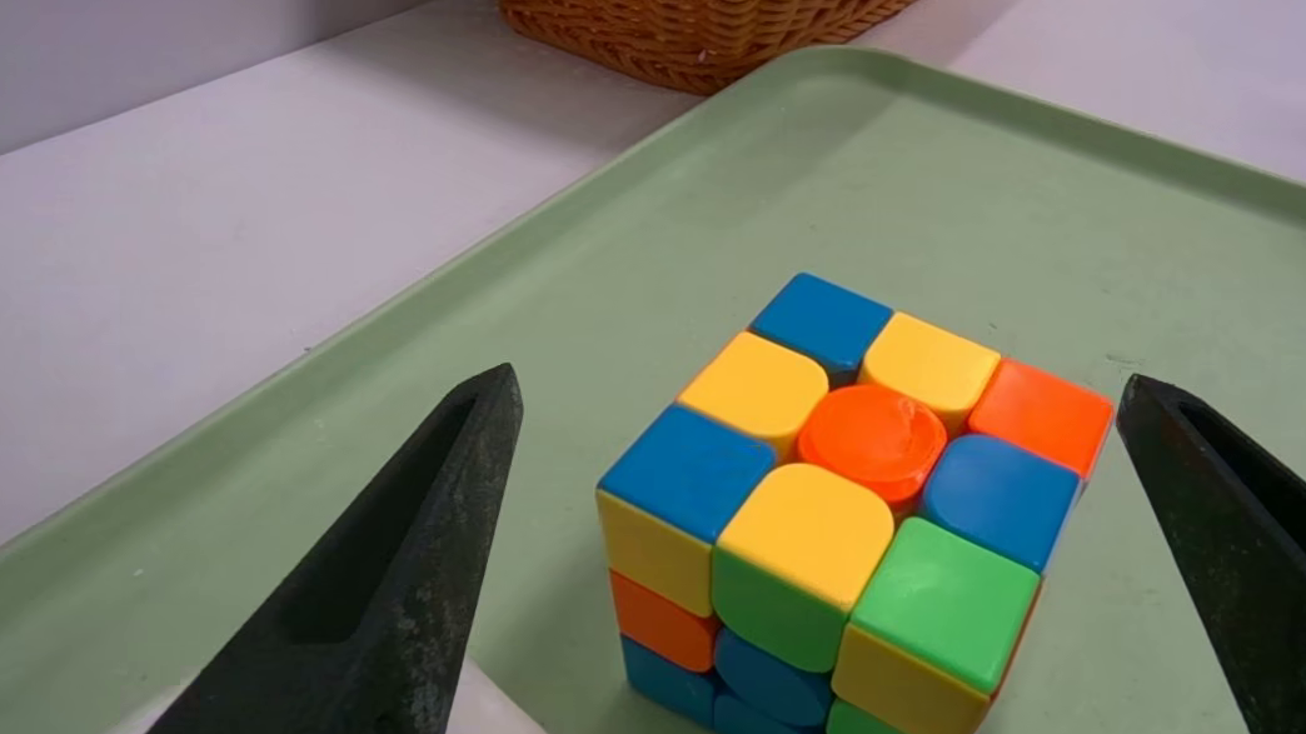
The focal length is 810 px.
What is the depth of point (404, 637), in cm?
7.8
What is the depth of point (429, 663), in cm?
8.4
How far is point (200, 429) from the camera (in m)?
0.162
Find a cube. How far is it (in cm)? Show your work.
Pixel: (841, 547)
Opposite edges: (648, 429), (1026, 629)
Size in the image = sqrt((1026 - 648)^2 + (629 - 429)^2) = 428 px
Real size: about 5.4 cm
Depth = focal length * real size / size in the image = 810 * 5.4 / 428 = 10.2 cm
